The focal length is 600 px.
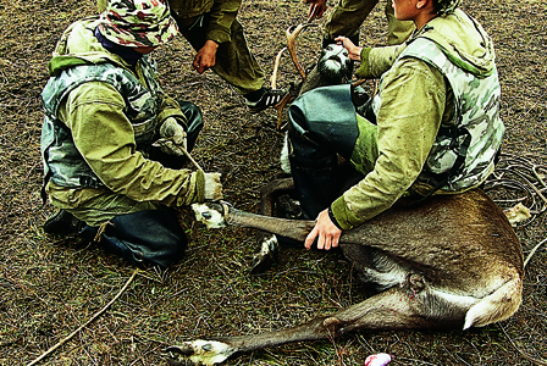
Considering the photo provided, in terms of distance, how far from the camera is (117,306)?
3.10 metres

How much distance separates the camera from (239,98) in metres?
4.67

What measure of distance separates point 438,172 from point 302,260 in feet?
3.10

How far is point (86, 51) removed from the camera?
9.36 ft

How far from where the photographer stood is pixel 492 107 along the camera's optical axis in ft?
8.51

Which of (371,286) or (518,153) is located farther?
(518,153)

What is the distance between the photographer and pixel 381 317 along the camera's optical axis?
2845 mm

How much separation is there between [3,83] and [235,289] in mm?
2885

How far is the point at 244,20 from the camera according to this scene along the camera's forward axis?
5699mm

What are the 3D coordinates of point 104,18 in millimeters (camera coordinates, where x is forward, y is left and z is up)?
(2852, 785, 771)

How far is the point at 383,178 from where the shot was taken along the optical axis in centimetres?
251

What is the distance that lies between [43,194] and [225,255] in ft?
3.41

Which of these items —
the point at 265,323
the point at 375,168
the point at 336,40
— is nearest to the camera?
the point at 375,168

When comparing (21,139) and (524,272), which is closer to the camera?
(524,272)

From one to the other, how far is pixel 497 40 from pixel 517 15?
62 cm

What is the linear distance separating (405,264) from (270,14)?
11.9ft

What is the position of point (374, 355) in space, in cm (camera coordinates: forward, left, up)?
(278, -47, -79)

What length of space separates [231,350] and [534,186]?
2.13m

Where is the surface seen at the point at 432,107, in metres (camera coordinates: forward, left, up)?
(2.39, -0.66, 0.31)

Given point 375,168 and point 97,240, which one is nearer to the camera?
point 375,168

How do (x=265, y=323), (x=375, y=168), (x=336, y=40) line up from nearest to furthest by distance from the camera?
(x=375, y=168), (x=265, y=323), (x=336, y=40)

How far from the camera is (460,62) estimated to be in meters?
2.38

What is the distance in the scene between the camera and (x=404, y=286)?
286cm
